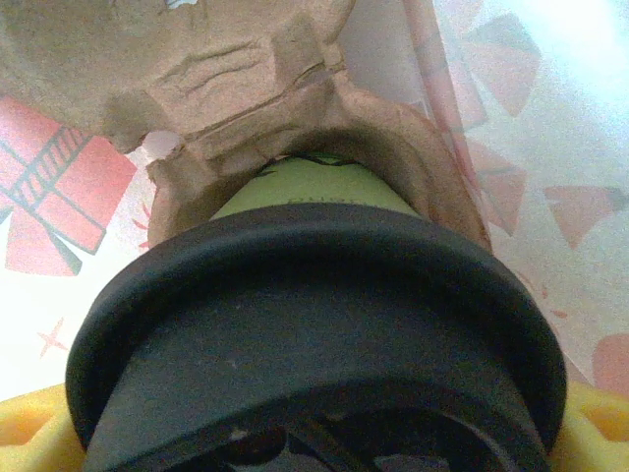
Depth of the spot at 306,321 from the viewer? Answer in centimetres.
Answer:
5.3 cm
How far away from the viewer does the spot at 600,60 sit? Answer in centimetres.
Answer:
13.8 cm
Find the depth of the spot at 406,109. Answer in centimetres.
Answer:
12.5 cm
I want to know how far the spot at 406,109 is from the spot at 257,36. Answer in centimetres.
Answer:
5.1 cm
